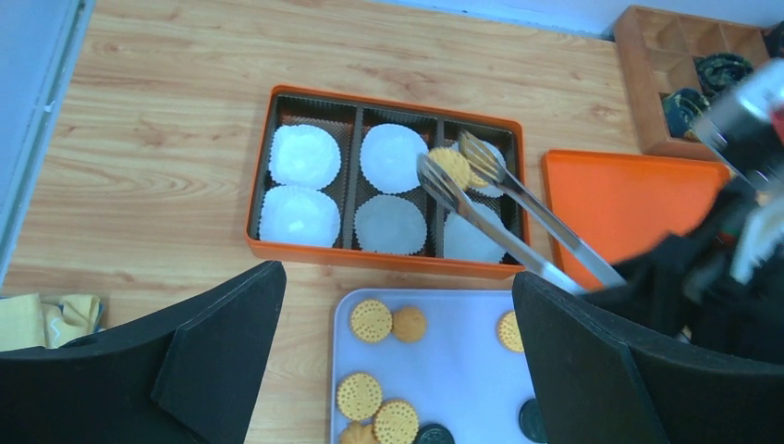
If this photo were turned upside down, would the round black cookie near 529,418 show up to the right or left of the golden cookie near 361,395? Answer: left
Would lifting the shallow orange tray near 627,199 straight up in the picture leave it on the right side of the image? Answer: yes
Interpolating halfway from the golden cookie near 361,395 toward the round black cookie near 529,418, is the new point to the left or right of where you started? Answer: right
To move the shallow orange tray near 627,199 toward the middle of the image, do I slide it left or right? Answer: left
